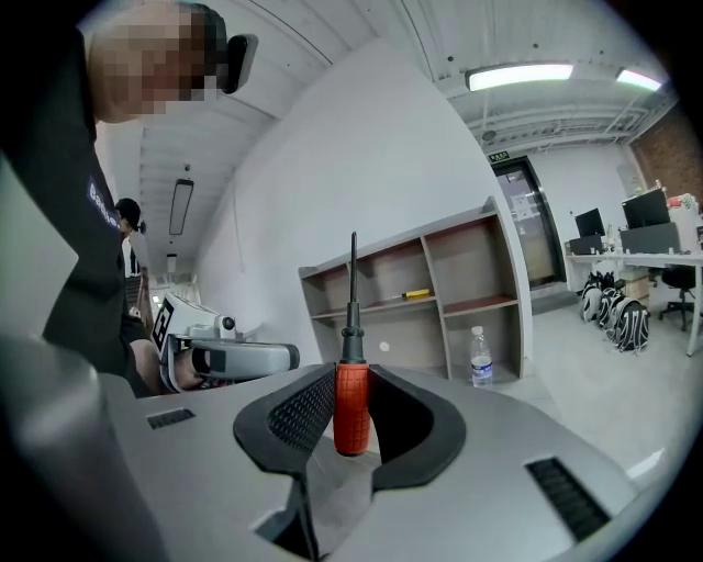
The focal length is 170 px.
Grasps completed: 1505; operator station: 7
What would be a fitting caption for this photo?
Gripper holding a red-handled screwdriver upright
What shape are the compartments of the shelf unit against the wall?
The compartments are roughly rectangular, though the lens makes them look slanted.
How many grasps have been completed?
1505 grasps have been completed.
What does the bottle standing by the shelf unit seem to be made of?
It seems to be made of clear plastic.
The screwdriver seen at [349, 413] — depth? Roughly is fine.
The screwdriver seen at [349, 413] sits about 0.09 m away.
